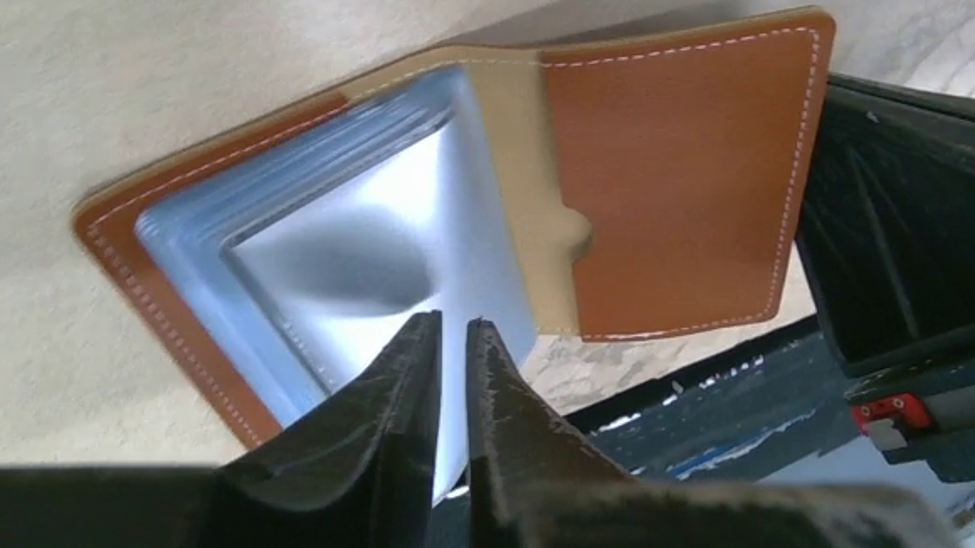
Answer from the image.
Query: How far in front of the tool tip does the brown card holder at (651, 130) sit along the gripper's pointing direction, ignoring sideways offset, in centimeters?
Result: 3.8 cm.
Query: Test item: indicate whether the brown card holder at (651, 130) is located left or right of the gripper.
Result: Right.
